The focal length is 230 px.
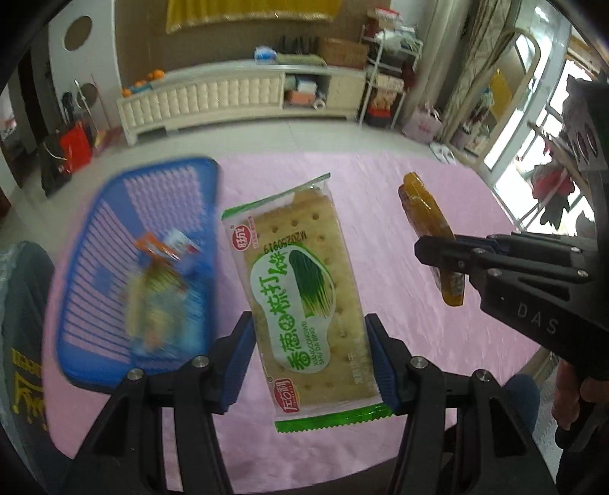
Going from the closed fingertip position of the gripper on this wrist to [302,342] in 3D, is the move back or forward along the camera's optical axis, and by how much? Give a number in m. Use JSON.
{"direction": "back", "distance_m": 0.035}

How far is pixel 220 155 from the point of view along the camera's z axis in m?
1.12

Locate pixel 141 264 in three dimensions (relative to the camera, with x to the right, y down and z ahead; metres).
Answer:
(-0.222, 0.013, 0.253)

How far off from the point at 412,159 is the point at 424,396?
23.70 inches

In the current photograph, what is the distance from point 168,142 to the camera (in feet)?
3.81

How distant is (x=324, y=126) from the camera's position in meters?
1.43

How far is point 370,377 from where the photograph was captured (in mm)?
91

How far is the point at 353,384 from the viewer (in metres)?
0.09

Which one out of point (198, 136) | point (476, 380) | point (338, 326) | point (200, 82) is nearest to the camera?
point (476, 380)

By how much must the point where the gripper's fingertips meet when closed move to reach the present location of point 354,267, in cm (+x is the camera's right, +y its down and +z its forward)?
(6.5, -1.7, 19.2)

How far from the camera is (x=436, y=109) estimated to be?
1.44m

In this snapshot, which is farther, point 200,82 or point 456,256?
point 200,82

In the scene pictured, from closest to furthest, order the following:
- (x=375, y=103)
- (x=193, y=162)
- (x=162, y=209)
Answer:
(x=193, y=162), (x=162, y=209), (x=375, y=103)

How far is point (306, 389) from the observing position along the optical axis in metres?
0.09

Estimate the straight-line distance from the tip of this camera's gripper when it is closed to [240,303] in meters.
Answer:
0.17

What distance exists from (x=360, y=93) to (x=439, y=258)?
5.578ft

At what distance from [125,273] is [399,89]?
5.932 ft

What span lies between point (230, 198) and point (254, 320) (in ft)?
1.03

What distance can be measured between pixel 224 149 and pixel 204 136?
0.24 meters

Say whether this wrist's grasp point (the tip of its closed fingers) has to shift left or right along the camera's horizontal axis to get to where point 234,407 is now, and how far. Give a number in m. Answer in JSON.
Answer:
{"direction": "left", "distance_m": 0.078}

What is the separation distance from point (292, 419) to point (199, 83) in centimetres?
156.5

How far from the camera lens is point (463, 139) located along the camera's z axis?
159.1cm

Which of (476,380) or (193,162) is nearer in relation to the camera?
(476,380)

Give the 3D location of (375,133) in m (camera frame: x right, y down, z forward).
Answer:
(0.489, -0.887, 1.489)

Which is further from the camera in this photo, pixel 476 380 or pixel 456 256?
pixel 456 256

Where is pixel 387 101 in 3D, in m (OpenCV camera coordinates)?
(0.578, -1.119, 1.367)

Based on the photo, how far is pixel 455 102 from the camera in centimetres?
130.2
